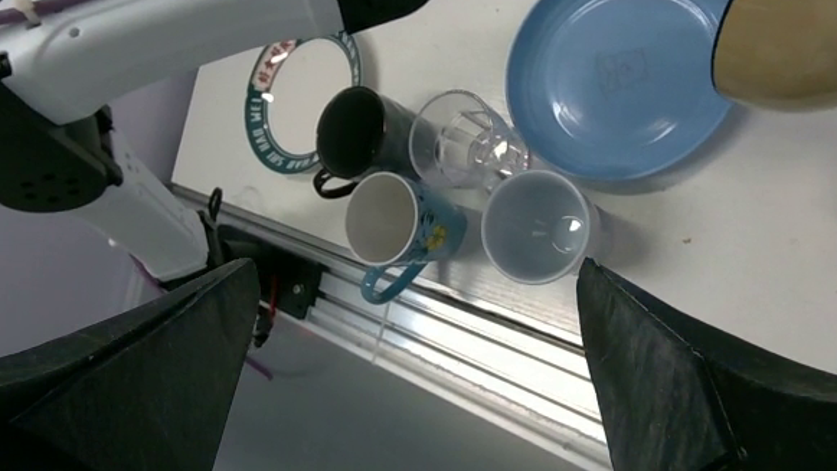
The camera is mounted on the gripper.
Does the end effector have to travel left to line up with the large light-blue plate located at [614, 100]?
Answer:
no
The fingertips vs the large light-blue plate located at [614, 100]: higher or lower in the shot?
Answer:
lower
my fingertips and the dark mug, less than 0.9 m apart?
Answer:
yes
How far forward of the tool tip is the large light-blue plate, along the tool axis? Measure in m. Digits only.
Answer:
0.304
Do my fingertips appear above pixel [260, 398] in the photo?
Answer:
yes
